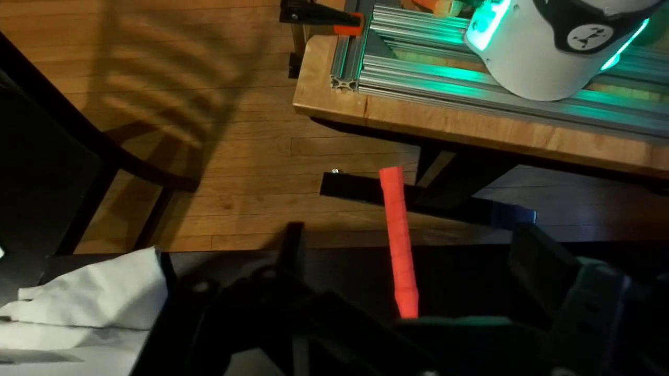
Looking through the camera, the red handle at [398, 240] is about 44.7 cm away.
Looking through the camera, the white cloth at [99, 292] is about 43.7 cm away.
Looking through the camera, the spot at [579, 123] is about 47.3 cm away.
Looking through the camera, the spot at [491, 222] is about 105.9 cm away.
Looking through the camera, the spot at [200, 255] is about 46.8 cm away.
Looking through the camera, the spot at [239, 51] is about 136.3 cm away.
